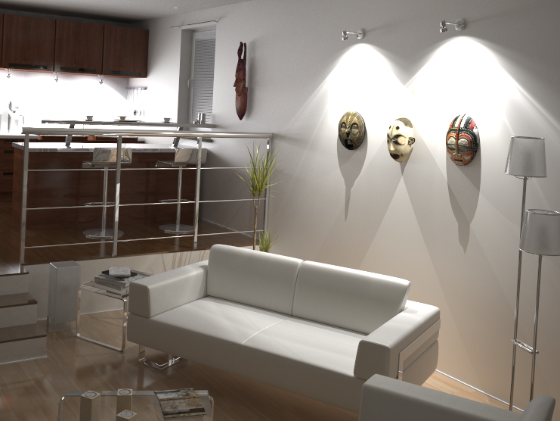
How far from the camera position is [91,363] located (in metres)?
4.48

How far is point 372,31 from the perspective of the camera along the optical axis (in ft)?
16.7

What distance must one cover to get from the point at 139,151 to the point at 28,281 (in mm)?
2279

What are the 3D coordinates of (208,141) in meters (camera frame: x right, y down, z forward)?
(-0.78, -0.75, 7.18)

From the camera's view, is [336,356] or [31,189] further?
[31,189]

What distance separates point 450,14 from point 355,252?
1.99 metres

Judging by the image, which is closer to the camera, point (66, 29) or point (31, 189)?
point (31, 189)

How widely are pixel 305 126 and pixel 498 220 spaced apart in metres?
2.07

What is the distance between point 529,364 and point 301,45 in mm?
3139

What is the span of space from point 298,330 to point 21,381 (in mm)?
1724

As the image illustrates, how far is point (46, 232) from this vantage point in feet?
20.5

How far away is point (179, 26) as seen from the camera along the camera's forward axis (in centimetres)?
752

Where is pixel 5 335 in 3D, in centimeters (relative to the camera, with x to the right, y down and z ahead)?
(-182, 82, 444)

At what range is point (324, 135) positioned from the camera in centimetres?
562

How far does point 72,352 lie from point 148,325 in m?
0.73

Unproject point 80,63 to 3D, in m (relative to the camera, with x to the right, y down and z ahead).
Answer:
(-2.49, -1.82, 7.97)

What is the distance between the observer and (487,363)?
4.45 metres

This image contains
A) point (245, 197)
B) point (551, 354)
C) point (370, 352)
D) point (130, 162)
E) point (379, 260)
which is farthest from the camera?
point (245, 197)

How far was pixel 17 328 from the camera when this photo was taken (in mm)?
4593

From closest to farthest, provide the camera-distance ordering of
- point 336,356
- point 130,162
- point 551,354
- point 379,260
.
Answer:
point 336,356 → point 551,354 → point 379,260 → point 130,162

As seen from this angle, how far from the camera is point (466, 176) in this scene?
4.46m

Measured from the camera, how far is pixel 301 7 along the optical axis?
5.79m

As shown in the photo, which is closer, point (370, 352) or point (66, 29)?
point (370, 352)
